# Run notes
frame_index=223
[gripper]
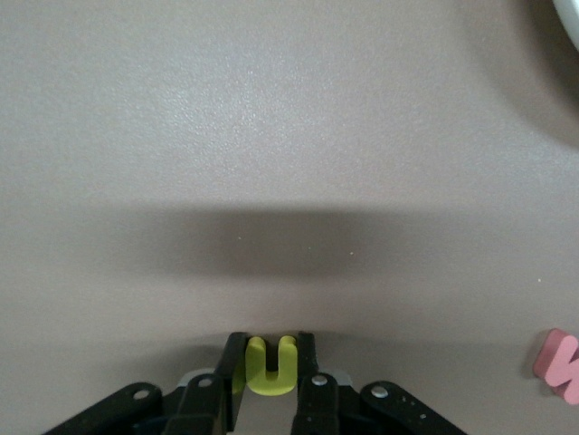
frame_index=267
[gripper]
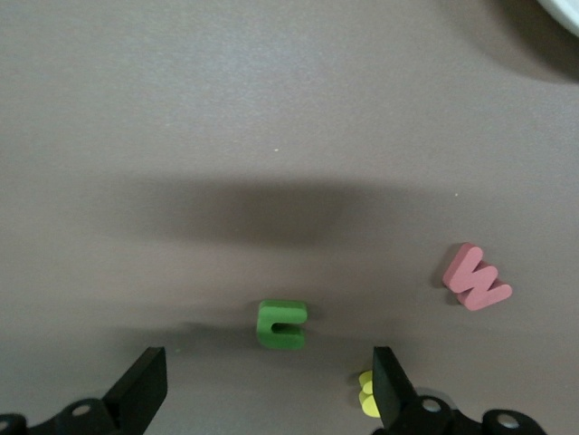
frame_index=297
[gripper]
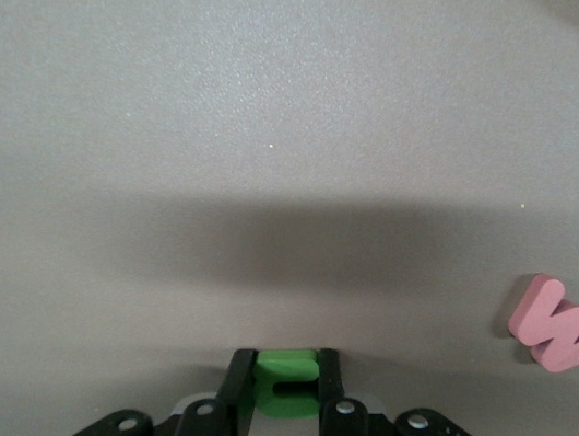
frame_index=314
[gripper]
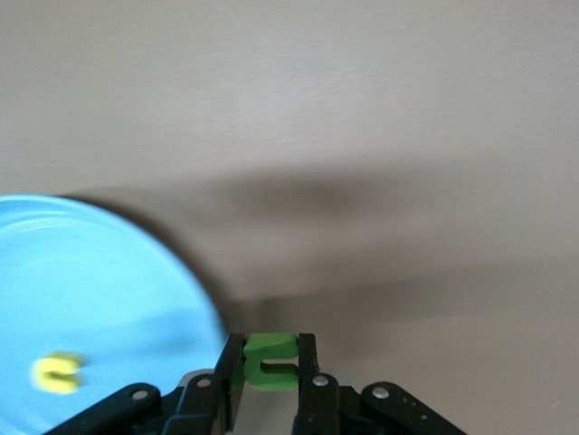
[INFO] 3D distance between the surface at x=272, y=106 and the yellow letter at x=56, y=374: 205 mm
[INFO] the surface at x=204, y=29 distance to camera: 178 mm
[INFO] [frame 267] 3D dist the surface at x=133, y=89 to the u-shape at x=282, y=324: 130 mm
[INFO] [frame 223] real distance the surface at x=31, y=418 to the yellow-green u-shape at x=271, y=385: 108 mm
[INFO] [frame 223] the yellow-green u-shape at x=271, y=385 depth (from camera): 150 mm
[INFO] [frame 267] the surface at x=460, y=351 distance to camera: 195 mm
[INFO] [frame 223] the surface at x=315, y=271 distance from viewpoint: 155 mm
